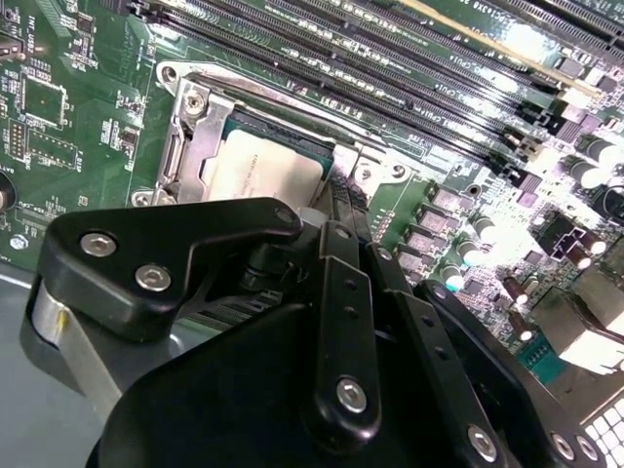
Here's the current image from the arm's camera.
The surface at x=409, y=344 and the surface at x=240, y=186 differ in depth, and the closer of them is the surface at x=409, y=344.
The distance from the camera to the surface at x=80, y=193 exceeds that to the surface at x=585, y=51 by 4.0 cm.
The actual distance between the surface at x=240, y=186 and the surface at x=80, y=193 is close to 7.5 cm.
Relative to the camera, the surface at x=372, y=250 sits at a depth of 12.2 cm.
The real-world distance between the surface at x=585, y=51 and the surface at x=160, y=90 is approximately 15.0 cm.
